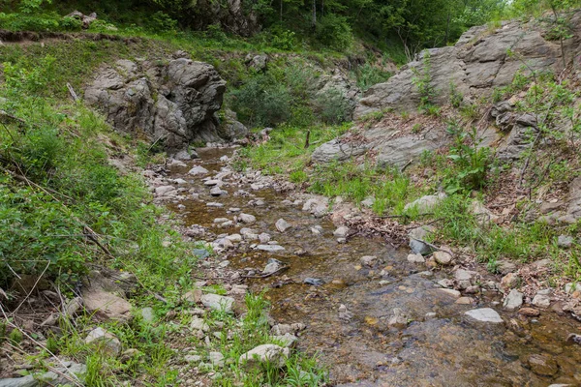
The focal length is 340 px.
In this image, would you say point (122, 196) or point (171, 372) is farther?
point (122, 196)

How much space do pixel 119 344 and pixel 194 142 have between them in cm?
1427

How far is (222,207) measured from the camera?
769 centimetres

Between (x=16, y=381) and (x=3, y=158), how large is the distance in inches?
141

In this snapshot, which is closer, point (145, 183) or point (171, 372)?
point (171, 372)

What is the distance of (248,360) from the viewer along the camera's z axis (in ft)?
8.87

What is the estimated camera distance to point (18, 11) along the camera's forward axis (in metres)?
15.5

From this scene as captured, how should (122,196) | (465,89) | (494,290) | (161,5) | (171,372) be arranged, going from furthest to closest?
(161,5), (465,89), (122,196), (494,290), (171,372)

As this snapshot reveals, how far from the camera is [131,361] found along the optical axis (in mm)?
2590

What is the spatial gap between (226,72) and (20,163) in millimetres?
18388

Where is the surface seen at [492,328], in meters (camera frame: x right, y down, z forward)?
(2.06, 1.38, 3.49)

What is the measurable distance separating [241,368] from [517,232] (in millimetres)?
4217

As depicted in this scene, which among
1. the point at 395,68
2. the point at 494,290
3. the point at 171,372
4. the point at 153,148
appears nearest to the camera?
the point at 171,372

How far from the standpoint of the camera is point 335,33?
32.0 m

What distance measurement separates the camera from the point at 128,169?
939 cm

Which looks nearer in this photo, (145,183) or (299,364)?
(299,364)

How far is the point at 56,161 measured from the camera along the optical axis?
514 centimetres

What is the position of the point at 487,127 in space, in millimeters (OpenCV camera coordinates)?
(4060, -1366, 7059)

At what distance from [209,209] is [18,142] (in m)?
3.52

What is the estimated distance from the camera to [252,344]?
304 centimetres

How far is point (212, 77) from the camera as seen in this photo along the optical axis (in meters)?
16.7

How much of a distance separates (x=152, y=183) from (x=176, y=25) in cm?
1738

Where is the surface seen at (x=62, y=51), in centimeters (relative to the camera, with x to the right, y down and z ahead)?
(-919, -572, 1380)
